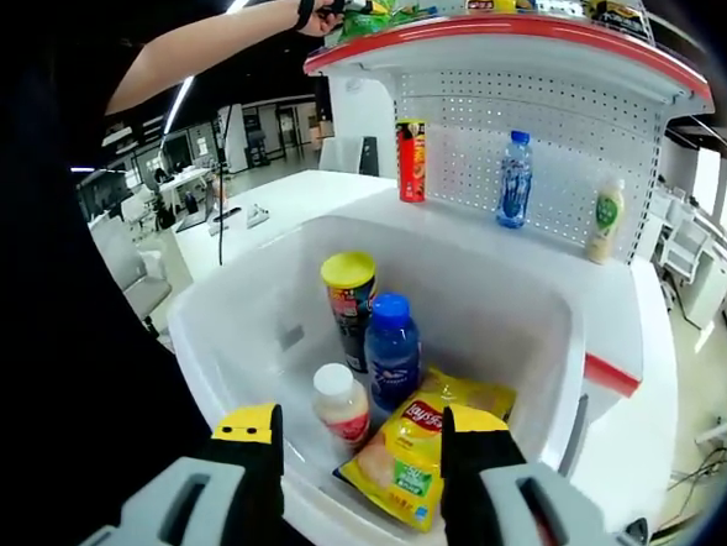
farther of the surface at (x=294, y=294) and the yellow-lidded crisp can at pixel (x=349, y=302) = surface at (x=294, y=294)
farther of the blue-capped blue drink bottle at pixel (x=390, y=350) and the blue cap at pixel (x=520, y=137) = blue cap
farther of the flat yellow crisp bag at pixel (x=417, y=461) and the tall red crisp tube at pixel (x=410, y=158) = tall red crisp tube
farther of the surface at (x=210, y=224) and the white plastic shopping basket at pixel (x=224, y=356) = surface at (x=210, y=224)
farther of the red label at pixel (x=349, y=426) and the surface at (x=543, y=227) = surface at (x=543, y=227)
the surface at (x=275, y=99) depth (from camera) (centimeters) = 564.7
